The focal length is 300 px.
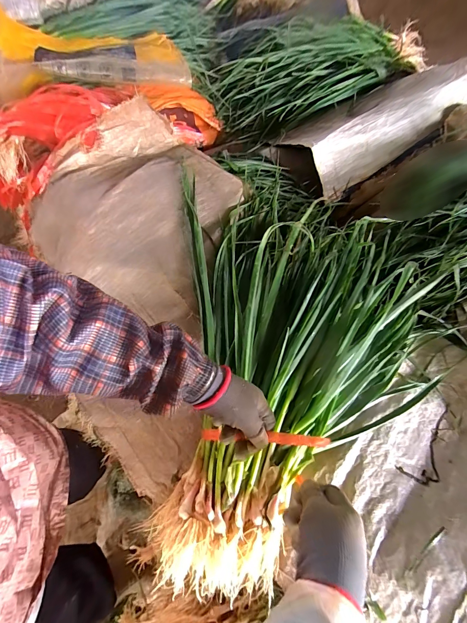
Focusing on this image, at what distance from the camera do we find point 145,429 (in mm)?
530

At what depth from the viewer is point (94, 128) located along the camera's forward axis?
0.632 meters

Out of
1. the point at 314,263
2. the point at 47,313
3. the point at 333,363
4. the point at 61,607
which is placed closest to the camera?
the point at 47,313

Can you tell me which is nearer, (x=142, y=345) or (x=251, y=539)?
(x=142, y=345)

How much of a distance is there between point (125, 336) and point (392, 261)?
580 millimetres

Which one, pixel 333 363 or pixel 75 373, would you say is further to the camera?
pixel 333 363

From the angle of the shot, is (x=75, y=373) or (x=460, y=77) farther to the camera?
(x=460, y=77)

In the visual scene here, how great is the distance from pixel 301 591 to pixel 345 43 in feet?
3.512

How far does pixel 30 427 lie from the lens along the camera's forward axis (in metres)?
0.577

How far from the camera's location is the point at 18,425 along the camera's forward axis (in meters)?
0.542

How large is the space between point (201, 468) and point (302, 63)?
0.914 metres

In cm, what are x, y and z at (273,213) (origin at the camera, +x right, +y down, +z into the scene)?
(8.1, -20.0, 60.4)

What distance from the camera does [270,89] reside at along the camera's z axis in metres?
0.746

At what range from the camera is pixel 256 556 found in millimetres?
406

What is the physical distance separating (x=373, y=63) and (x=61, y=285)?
94.2 cm

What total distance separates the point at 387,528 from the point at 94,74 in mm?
1032

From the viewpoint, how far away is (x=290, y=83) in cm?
73.3

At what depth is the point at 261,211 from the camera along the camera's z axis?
601 millimetres

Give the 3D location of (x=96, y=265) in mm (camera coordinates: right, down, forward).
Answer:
(-268, -89, 577)

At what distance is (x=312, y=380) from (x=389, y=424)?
0.171 m

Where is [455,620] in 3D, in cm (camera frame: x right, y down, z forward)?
(29.0, 40.2, 38.6)

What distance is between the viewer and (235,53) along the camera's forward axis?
2.643 feet

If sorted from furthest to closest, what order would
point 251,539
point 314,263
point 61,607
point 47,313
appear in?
point 61,607, point 314,263, point 251,539, point 47,313
